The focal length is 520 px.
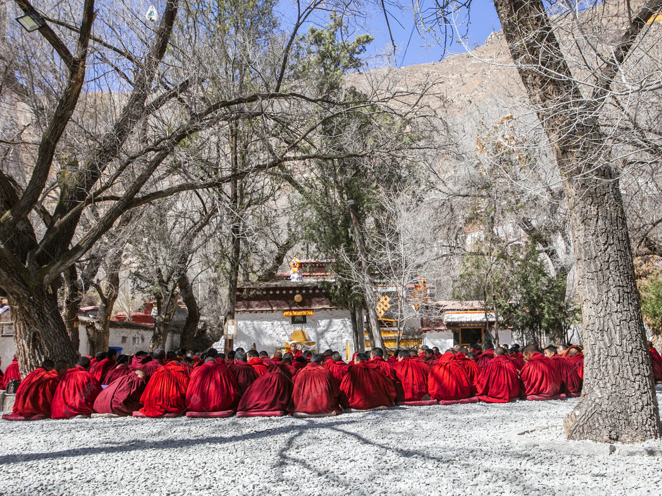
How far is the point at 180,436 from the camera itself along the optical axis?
6.67 meters

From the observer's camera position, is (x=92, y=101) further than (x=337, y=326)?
No

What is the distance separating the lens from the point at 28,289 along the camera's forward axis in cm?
856

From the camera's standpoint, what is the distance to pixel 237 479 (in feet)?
15.4

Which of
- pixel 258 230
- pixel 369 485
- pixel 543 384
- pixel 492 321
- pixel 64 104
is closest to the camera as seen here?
pixel 369 485

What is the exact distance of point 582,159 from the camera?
19.7 ft

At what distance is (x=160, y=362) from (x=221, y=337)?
60.8 feet

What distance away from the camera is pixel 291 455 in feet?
18.0

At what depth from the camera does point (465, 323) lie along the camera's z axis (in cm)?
2321

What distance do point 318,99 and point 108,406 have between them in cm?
651

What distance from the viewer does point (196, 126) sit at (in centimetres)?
898

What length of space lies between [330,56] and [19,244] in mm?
12572

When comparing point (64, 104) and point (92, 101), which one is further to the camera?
point (92, 101)

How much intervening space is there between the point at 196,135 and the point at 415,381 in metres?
7.07

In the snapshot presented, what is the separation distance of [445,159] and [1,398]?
1040 centimetres

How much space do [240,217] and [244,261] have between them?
8749 mm

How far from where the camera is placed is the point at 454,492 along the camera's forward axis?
421cm

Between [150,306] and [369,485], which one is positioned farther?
[150,306]

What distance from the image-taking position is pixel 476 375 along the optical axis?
33.4 ft

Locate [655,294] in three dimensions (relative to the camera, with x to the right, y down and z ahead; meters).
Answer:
(9.56, 1.36, 15.20)

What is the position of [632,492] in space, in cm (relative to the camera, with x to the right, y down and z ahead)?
(234, 190, 402)

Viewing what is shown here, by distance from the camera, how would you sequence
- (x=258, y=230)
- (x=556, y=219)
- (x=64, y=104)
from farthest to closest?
(x=556, y=219)
(x=258, y=230)
(x=64, y=104)

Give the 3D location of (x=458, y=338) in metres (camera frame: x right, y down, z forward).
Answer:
(5.83, 4.15, 23.76)
